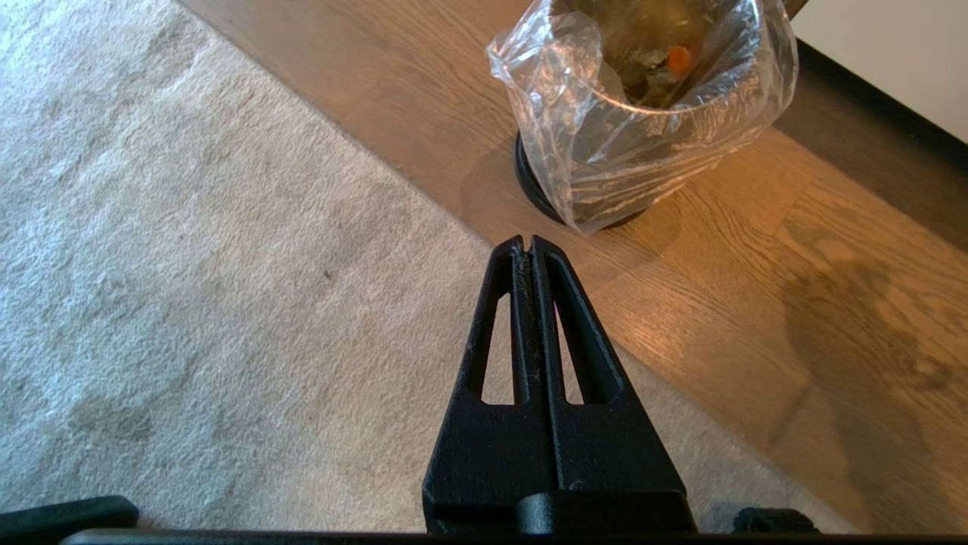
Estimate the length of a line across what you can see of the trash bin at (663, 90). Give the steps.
Physical size ~ 27.0 cm
Opposite edges: (519, 127), (796, 57)
Size in pixels = sqrt((796 - 519)**2 + (127 - 57)**2) = 286 px
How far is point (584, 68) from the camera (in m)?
0.435
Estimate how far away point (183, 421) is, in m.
0.692
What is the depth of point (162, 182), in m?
0.763
